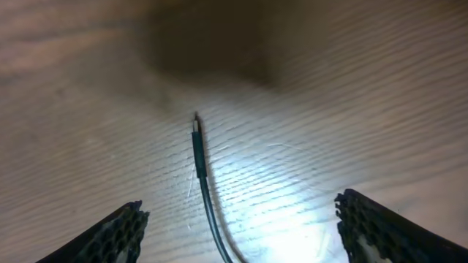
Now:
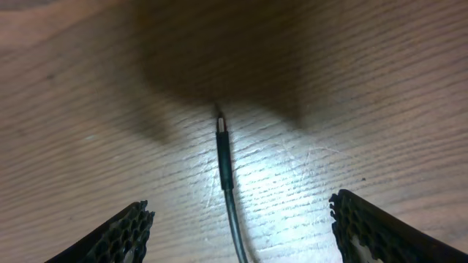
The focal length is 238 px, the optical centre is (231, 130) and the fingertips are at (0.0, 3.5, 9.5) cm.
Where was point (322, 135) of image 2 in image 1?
[277, 133]
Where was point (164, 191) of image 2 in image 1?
[152, 184]
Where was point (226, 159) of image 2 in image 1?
[201, 154]
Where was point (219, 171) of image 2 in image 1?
[196, 165]
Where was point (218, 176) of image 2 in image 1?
[196, 169]
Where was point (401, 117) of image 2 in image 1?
[337, 117]
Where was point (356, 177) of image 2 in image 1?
[308, 167]
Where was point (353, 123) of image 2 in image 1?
[299, 123]
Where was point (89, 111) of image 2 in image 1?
[92, 118]
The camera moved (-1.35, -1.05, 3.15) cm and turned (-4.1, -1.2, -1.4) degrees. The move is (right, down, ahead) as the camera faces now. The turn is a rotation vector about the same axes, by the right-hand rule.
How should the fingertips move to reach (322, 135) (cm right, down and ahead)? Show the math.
Match in image 1: (277, 133)
Lens distortion: small
With the camera's turn undone = (277, 133) rotated by (4.1, 1.2, 1.4) degrees = (282, 117)
Disparity in x = 282 - 322 = -40 px
Pixels from centre = 282 - 231 = 51 px
Depth = (focal length * move right - pixels from centre * move ahead) / disparity = (238 * (-1.35) - 51 * 3.15) / (-40) = (-321.3 - 160.65) / (-40) = -481.95 / (-40) = 12.0 cm
Right of the camera = (x - centre x) * depth / focal length = (322 - 231) * 12.0 / 238 = 4.6 cm
Down from the camera = (y - centre y) * depth / focal length = (135 - 130) * 12.0 / 238 = 0.3 cm
From the fingertips = (right, down, depth) - fingertips = (4.6, 0.3, 12.0) - (0.0, 3.5, 9.5) = (4.6, -3.2, 2.5) cm
If I closed now, would that point be between the fingertips? no
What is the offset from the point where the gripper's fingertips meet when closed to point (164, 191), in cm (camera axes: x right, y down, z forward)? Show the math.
Match in image 1: (152, 184)
Lens distortion: small
With the camera's turn undone = (152, 184) rotated by (4.1, 1.2, 1.4) degrees = (157, 164)
Disparity in y = 164 - 191 = -27 px
Pixels from centre = 164 - 130 = 34 px
Depth = (focal length * move down - pixels from centre * move ahead) / disparity = (238 * (-1.05) - 34 * 3.15) / (-27) = (-249.9 - 107.1) / (-27) = -357 / (-27) = 13.2 cm
Right of the camera = (x - centre x) * depth / focal length = (164 - 231) * 13.2 / 238 = -3.7 cm
Down from the camera = (y - centre y) * depth / focal length = (191 - 130) * 13.2 / 238 = 3.4 cm
From the fingertips = (right, down, depth) - fingertips = (-3.7, 3.4, 13.2) - (0.0, 3.5, 9.5) = (-3.7, -0.1, 3.7) cm
If I closed now, would that point be between the fingertips? no
